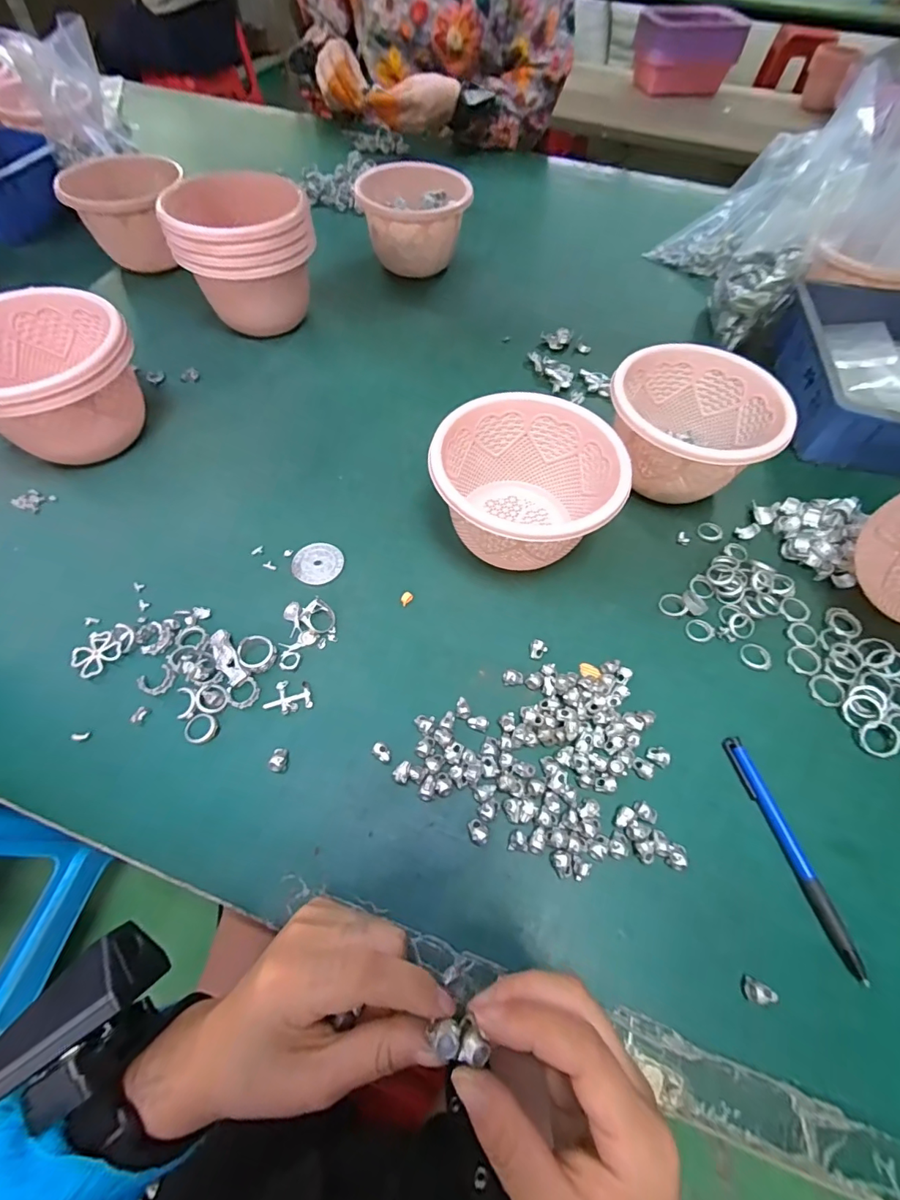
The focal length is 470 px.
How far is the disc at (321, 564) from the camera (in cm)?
40.5
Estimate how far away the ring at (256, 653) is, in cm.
35.2
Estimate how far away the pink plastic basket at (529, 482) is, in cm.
39.4
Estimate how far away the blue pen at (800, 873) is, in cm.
29.7
